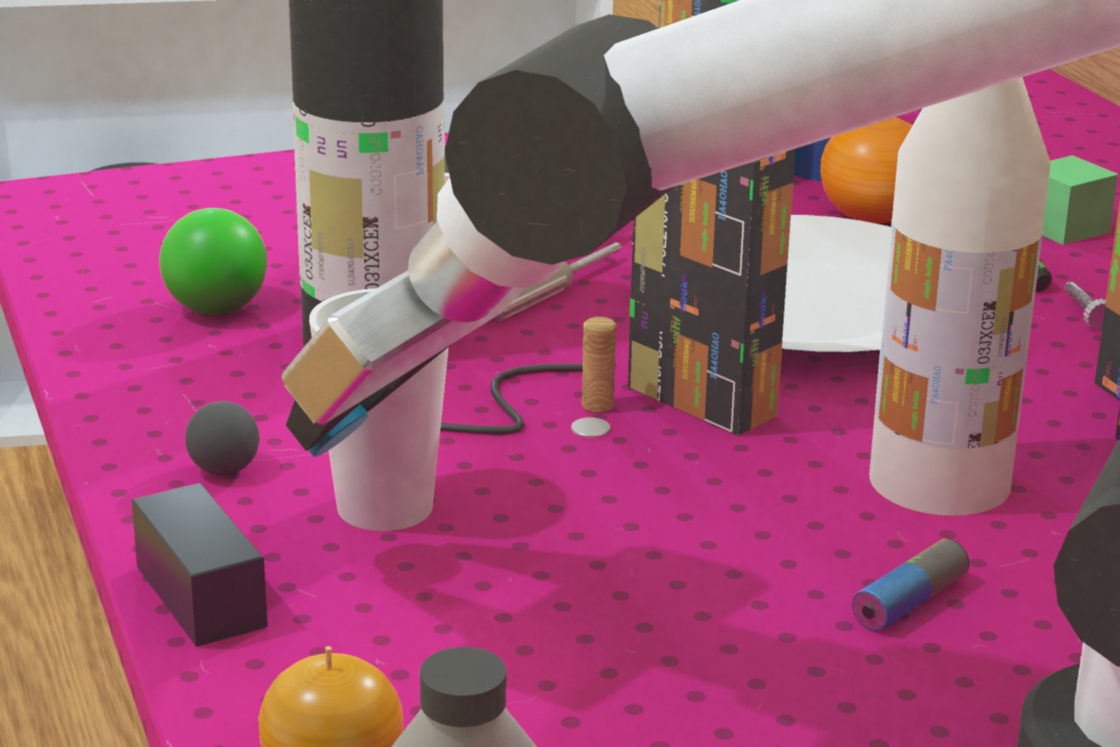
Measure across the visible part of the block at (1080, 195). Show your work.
Physical span ≈ 5.7 cm
Endpoints: (1076, 240), (1084, 161)
Span in the image = √((1084 - 1076)² + (240 - 161)²) = 79 px
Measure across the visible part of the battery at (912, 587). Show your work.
Physical span ≈ 2.0 cm
Endpoints: (898, 566), (922, 602)
Span in the image = √((922 - 898)² + (602 - 566)²) = 43 px
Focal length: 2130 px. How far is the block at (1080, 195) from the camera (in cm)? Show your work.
Depth = focal length · physical span / span in the image = 2130 · 5.7 / 79 = 153.7 cm
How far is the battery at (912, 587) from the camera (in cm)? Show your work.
Depth = focal length · physical span / span in the image = 2130 · 2.0 / 43 = 99.1 cm
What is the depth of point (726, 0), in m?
1.48
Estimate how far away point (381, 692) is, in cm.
88.5
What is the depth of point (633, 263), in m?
1.22
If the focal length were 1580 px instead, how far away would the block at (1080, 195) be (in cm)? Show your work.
Depth = focal length · physical span / span in the image = 1580 · 5.7 / 79 = 114.0 cm
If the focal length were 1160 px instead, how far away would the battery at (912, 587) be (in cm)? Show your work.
Depth = focal length · physical span / span in the image = 1160 · 2.0 / 43 = 54.0 cm
